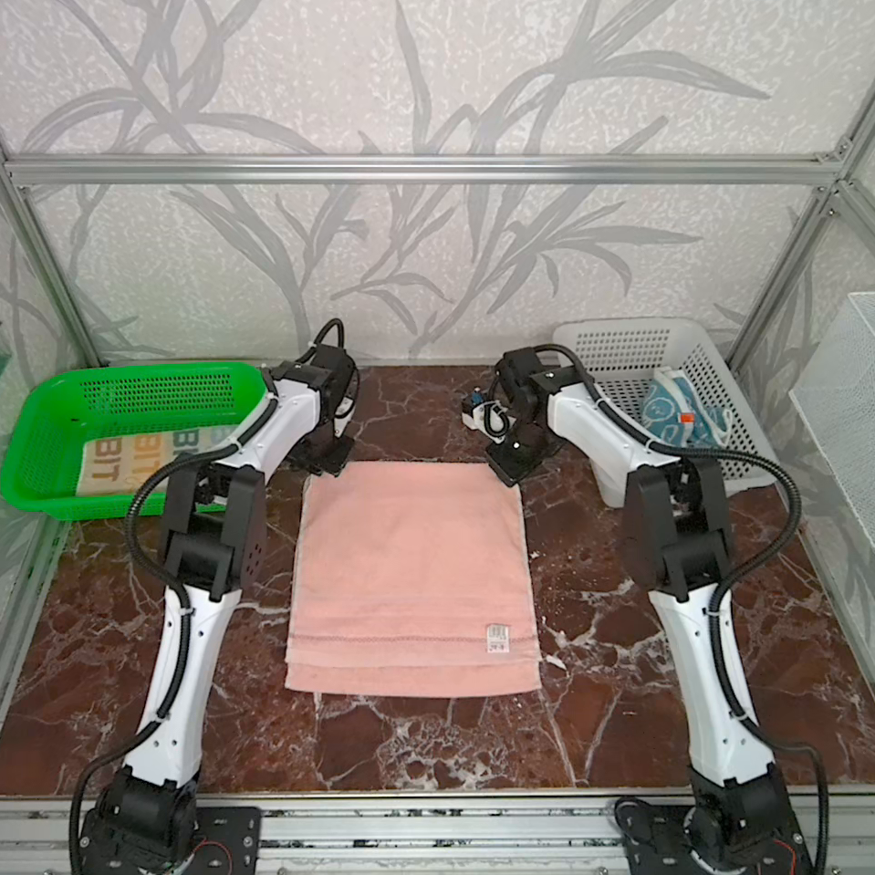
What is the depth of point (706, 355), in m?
1.132
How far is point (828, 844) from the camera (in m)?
0.733
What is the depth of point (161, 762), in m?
0.656
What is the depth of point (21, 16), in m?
0.828
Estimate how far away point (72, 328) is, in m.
1.166
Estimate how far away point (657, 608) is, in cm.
68.7
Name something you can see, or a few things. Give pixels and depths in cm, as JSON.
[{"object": "aluminium cage frame", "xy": [26, 174], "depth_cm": 95.5}]
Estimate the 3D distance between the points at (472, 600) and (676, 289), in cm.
65.9
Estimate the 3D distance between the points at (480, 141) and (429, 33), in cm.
16.6
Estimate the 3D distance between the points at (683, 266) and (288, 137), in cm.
68.1
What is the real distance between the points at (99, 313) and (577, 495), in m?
0.874
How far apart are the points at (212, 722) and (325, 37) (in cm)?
87.5
